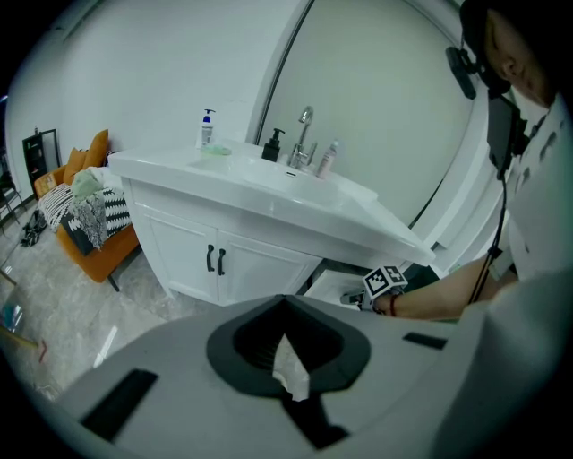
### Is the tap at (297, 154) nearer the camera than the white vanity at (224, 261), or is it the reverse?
The white vanity.

